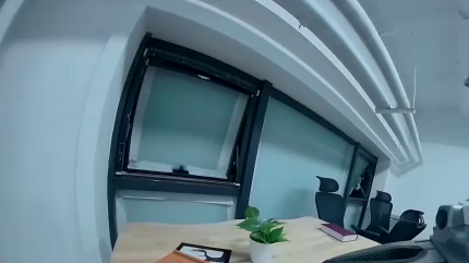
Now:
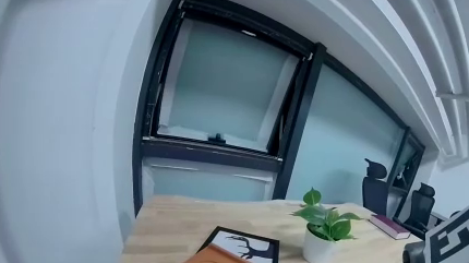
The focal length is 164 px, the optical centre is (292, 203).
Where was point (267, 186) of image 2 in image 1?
[229, 208]
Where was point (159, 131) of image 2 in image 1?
[129, 166]
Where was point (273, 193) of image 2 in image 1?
[234, 215]
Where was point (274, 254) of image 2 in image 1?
[226, 260]
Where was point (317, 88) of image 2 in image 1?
[266, 120]
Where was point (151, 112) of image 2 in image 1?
[122, 150]
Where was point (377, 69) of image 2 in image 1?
[318, 97]
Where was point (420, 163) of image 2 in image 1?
[375, 172]
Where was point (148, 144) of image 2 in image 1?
[120, 178]
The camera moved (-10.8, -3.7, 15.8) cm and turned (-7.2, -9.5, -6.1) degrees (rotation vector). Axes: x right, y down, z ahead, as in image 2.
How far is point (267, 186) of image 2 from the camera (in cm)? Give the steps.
Same point in image 1: (229, 208)
Lens distortion: small
Corrected for the turn = (229, 208) rotated by (7.2, 9.5, 6.1) degrees = (259, 183)
Disparity in x = 259 - 267 = -8 px, too small to triangulate
Estimated depth ≈ 122.8 cm
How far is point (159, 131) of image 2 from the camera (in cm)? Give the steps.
Same point in image 1: (129, 166)
Lens distortion: too large to triangulate
Estimated depth ≈ 82.1 cm
